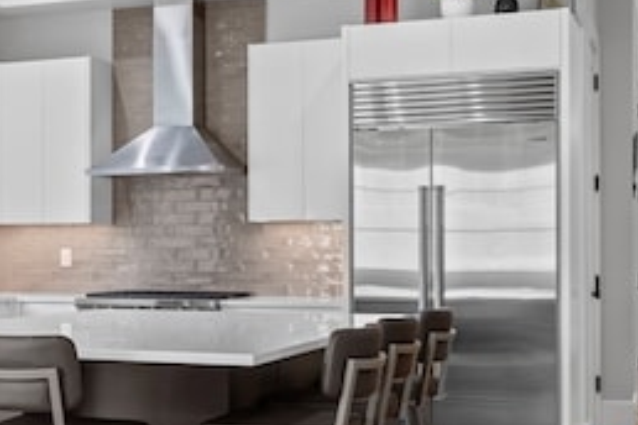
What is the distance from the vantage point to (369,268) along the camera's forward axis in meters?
6.66

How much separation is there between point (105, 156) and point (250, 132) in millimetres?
972

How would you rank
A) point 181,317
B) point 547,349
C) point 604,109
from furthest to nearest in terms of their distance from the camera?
point 604,109 > point 547,349 > point 181,317

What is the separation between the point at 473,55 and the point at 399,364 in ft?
8.56

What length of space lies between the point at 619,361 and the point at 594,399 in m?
0.45

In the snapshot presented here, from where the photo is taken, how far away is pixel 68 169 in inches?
295

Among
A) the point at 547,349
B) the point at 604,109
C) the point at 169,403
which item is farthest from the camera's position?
the point at 604,109

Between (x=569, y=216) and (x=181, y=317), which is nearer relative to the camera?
(x=181, y=317)

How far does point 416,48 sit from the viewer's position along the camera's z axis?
6.66 m

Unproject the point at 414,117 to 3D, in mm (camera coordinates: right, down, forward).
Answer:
(471, -480, 6627)

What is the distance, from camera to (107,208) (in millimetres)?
7651

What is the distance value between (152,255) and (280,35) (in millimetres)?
1519

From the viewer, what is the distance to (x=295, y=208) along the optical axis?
716 cm

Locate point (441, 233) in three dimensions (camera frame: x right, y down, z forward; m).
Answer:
(0.60, 0.11, 6.55)

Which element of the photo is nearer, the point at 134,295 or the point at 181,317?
the point at 181,317

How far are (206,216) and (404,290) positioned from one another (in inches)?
60.2

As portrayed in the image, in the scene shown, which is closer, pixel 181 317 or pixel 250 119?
pixel 181 317

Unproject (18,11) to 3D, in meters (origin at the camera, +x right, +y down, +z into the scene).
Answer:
(-1.86, -1.26, 7.80)

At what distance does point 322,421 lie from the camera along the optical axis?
3698 millimetres

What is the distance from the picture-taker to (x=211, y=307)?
702cm

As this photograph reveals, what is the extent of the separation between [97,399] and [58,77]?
389 cm

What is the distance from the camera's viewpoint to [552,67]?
6.46 m

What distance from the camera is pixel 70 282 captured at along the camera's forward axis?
782 cm
